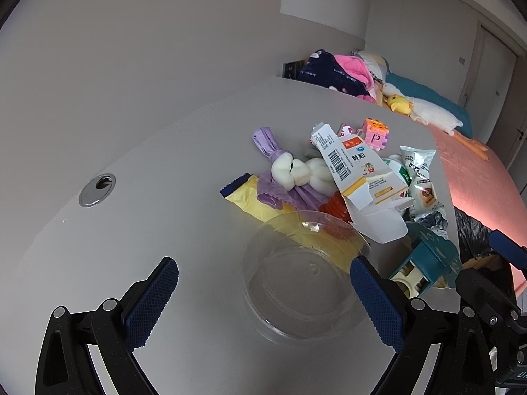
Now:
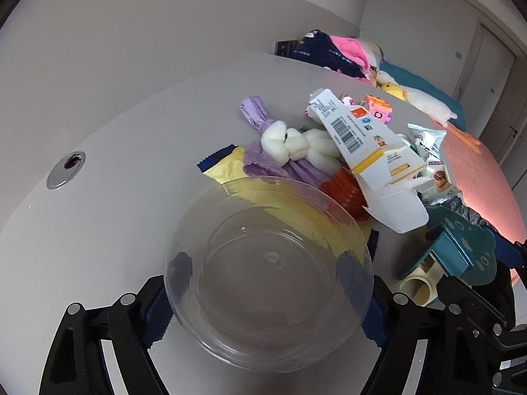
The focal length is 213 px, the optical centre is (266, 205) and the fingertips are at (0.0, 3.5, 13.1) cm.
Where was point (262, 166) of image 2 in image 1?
[271, 195]
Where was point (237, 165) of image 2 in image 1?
[252, 191]
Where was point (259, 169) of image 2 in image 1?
[269, 197]
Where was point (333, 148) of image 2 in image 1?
[330, 175]
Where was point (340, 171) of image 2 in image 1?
[334, 194]
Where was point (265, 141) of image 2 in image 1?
[274, 170]
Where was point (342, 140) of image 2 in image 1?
[335, 169]
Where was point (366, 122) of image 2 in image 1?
[360, 150]
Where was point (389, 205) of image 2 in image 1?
[373, 221]
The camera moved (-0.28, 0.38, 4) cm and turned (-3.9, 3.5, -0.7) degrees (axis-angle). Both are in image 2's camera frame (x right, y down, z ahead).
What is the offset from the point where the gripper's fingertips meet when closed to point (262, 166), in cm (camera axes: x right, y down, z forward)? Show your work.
In image 1: (271, 195)
Lens distortion: too large to triangulate
Depth by eye ≈ 16.0 cm
Right of the camera = (x − centre x) × depth / focal length = (262 − 266) × 16.0 / 213 = -0.3 cm
Down from the camera = (y − centre y) × depth / focal length = (166 − 205) × 16.0 / 213 = -2.9 cm
From the fingertips = (right, down, depth) − fingertips = (-0.3, -2.9, 16.0) − (0.0, 3.5, 13.1) = (-0.3, -6.4, 2.9) cm
Is that point where the fingertips would close? no
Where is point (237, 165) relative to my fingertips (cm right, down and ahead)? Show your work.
In image 1: (252, 191)
Lens distortion: too large to triangulate
Depth by eye ≈ 16.2 cm
Right of the camera = (x − centre x) × depth / focal length = (237 − 266) × 16.2 / 213 = -2.2 cm
Down from the camera = (y − centre y) × depth / focal length = (165 − 205) × 16.2 / 213 = -3.0 cm
From the fingertips = (right, down, depth) − fingertips = (-2.2, -3.0, 16.2) − (0.0, 3.5, 13.1) = (-2.2, -6.5, 3.1) cm
Is that point where the fingertips would close? no
